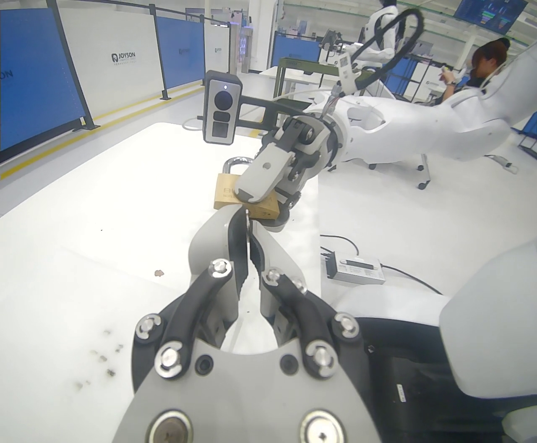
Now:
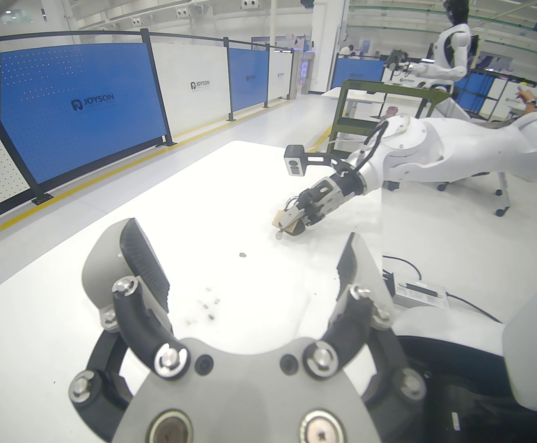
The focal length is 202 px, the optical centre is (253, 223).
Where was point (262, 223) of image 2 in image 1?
[186, 225]
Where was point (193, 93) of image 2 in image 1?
[115, 67]
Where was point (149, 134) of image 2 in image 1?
[63, 116]
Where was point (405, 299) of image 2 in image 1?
[346, 275]
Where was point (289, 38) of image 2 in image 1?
[226, 12]
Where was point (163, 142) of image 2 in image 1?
[83, 126]
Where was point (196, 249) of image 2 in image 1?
[93, 271]
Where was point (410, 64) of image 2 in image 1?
[343, 45]
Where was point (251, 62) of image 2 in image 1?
[184, 34]
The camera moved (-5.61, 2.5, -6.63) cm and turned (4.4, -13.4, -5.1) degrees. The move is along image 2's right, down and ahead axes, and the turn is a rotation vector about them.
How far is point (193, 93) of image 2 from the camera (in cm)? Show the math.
In image 1: (115, 67)
Lens distortion: too large to triangulate
Estimated depth: about 260.0 cm
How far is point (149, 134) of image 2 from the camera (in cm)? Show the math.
In image 1: (63, 116)
Lens distortion: too large to triangulate
Estimated depth: about 223.7 cm
